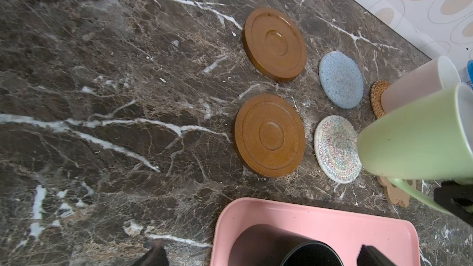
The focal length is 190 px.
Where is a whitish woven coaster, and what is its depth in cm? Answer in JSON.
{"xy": [336, 149], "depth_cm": 31.7}
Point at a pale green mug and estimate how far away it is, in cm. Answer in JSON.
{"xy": [422, 142], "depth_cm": 17.9}
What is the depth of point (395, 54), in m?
0.472
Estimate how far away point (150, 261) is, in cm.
8.2
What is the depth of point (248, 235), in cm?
21.3
